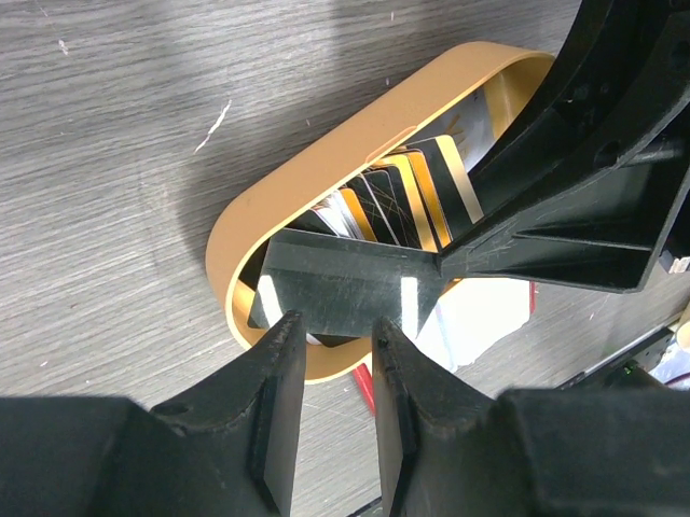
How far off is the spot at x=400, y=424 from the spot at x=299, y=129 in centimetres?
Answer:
16.2 centimetres
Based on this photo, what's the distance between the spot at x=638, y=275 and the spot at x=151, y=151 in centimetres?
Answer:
19.4 centimetres
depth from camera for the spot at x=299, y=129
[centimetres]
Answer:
20.5 centimetres
